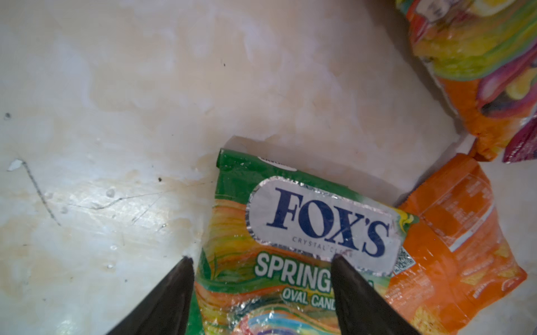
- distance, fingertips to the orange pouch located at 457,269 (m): 0.154
